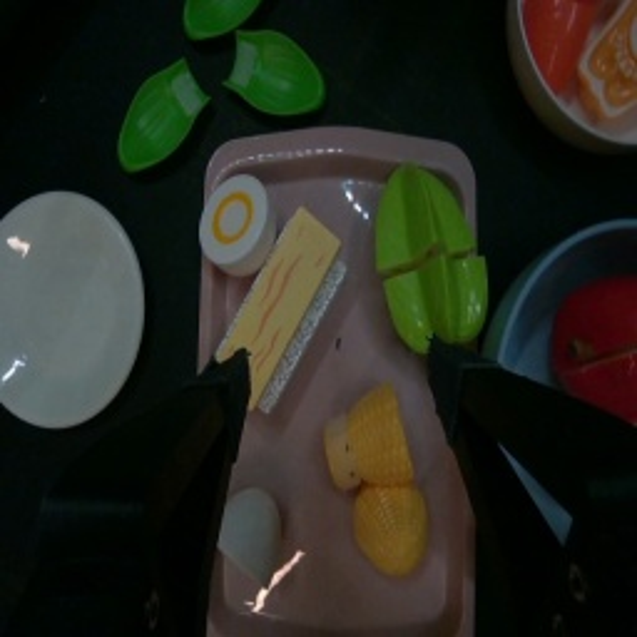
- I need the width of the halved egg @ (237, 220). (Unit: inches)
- Approx. 1.6 in.
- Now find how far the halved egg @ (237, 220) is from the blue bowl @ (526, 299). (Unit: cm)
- Approx. 15.0 cm.
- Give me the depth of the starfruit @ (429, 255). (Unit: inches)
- Approx. 7.5 in.
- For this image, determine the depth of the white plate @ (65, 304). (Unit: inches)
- Approx. 9.5 in.
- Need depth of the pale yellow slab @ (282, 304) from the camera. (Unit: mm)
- Approx. 211 mm.
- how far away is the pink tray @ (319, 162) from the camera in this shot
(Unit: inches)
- Approx. 9.1 in.
